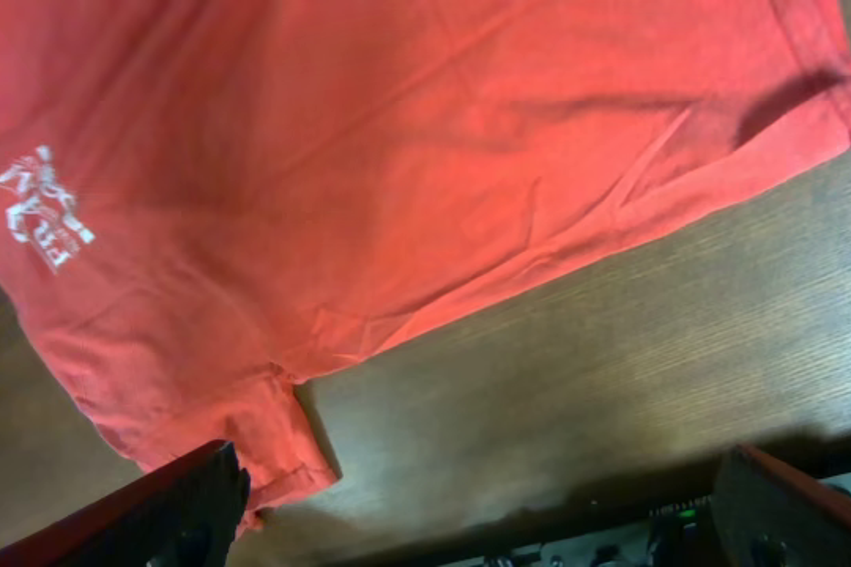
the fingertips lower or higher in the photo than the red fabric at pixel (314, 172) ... lower
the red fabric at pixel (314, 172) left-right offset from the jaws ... left by 12 centimetres
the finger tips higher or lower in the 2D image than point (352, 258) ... lower
